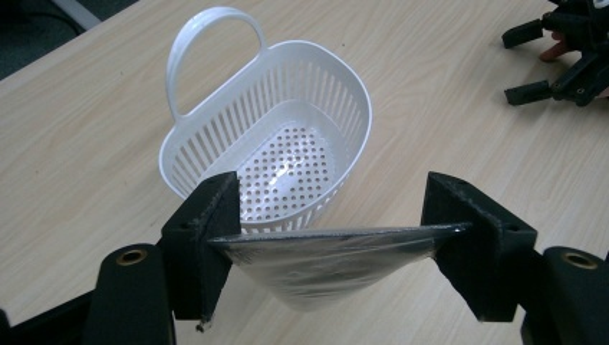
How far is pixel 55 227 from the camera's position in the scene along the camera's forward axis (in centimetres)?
28.5

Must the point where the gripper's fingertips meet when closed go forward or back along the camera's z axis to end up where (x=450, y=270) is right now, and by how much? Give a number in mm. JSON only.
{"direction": "back", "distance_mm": 27}

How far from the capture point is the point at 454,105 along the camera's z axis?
0.367 m

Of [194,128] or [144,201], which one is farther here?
[144,201]

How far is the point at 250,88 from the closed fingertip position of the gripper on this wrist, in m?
0.177

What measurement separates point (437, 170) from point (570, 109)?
0.656 ft

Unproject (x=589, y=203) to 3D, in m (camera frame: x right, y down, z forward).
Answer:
(0.296, 0.032, 0.321)

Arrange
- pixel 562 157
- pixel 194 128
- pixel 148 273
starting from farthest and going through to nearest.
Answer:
pixel 562 157 → pixel 194 128 → pixel 148 273

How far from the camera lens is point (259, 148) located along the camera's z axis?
32.4 centimetres

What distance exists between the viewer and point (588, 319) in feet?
0.161

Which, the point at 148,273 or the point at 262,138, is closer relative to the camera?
the point at 148,273

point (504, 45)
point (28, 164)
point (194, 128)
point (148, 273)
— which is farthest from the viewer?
point (504, 45)

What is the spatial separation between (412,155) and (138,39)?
36.0 cm

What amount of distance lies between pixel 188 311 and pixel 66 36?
1.609 meters

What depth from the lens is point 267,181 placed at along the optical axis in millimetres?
311

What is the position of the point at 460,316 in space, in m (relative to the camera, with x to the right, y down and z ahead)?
(0.135, 0.125, 0.269)

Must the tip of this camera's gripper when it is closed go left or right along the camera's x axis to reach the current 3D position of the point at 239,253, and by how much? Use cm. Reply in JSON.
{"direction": "left", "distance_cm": 2.5}

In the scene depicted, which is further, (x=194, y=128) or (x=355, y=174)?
(x=355, y=174)

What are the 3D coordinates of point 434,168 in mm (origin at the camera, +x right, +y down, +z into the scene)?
(137, -4, 329)

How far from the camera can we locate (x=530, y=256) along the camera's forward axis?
6.7 cm

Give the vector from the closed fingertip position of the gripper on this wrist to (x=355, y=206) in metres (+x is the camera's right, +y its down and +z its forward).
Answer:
(0.040, 0.026, 0.194)

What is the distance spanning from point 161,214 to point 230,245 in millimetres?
252

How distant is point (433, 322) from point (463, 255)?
22.5 centimetres

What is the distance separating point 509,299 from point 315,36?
392mm

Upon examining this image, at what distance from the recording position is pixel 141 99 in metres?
0.350

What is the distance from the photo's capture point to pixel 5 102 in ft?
1.114

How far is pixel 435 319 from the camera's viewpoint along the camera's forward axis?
0.877 ft
